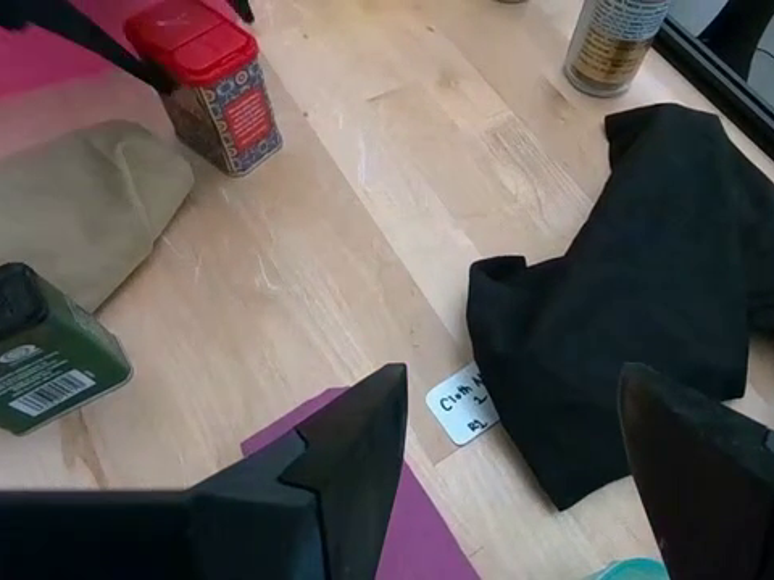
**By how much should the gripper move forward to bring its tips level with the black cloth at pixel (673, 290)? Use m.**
roughly 0.183 metres

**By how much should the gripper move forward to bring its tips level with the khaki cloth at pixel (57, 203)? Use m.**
roughly 0.180 metres

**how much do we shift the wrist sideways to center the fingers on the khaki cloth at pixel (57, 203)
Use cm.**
23.0 centimetres left

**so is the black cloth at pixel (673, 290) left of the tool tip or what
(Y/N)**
N

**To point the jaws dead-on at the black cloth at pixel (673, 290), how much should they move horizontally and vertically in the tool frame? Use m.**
0.107 metres right, 0.047 metres down

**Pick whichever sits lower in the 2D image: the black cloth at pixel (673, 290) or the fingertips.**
the fingertips

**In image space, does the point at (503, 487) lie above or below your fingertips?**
below

